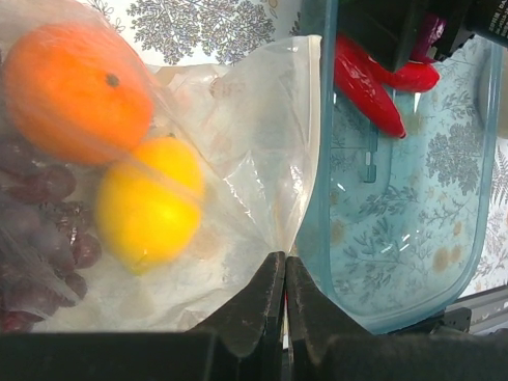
[request] For someone facing the lens head-on, which arm, left or right, could reach the yellow lemon without crossing their body?
[reply] right
[request] If this photo were flipped vertically, which side would the yellow lemon be on, left or right?
[reply] left
[request] Scrolling through this picture from its upper end, which of the yellow lemon or the dark round fruit seen at (87,250) do you come across first?
[reply] the yellow lemon
